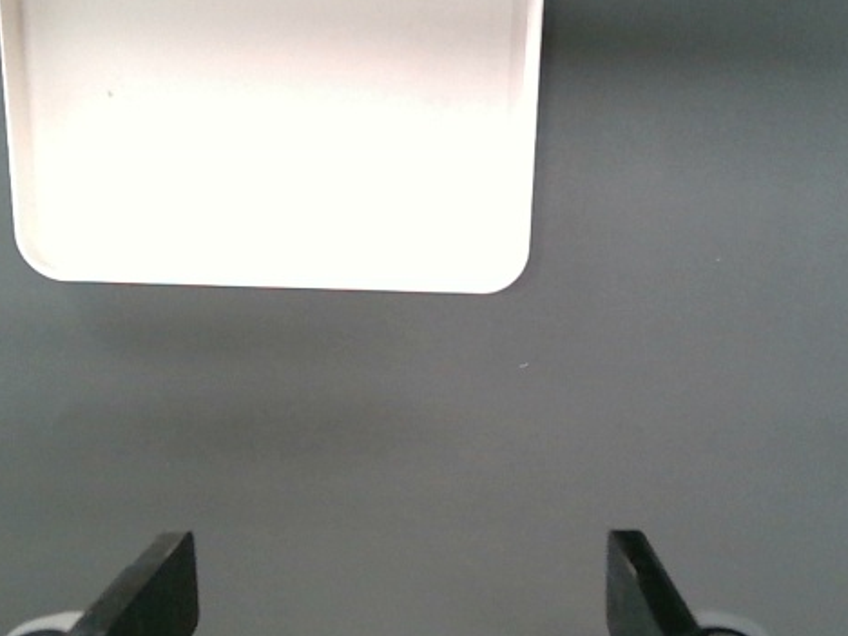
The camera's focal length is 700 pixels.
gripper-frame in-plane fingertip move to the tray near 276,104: 10.8cm left and 15.1cm up
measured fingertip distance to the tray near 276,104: 41.0cm
